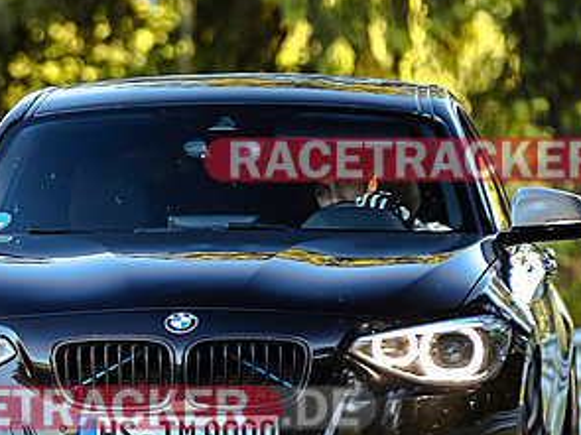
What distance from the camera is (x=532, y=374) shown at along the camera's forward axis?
18456 mm

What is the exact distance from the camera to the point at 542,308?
1999 centimetres

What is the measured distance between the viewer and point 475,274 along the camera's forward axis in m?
18.6

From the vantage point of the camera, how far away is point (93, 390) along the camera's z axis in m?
17.5

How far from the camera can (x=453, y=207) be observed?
20497 mm

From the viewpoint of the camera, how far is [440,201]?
20.5 metres

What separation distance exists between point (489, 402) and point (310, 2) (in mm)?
31543

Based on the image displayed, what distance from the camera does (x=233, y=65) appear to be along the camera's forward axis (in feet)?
172

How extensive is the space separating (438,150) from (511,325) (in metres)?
2.72

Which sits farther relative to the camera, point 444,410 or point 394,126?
point 394,126

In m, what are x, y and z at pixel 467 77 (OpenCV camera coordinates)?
(1.53, -1.21, 51.07)

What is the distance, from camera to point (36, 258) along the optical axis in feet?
62.2

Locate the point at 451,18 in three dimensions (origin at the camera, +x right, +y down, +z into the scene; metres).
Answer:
(1.33, -1.64, 48.72)

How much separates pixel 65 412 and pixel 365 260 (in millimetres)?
1529

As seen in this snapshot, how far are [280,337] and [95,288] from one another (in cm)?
73

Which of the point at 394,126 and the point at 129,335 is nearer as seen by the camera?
the point at 129,335

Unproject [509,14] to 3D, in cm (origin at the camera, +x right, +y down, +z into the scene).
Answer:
(187, -173, 5055)

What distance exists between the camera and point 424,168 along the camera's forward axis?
2073 cm

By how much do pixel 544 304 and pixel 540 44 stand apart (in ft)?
102

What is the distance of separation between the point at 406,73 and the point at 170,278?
31319 mm

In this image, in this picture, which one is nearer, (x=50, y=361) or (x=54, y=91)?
(x=50, y=361)
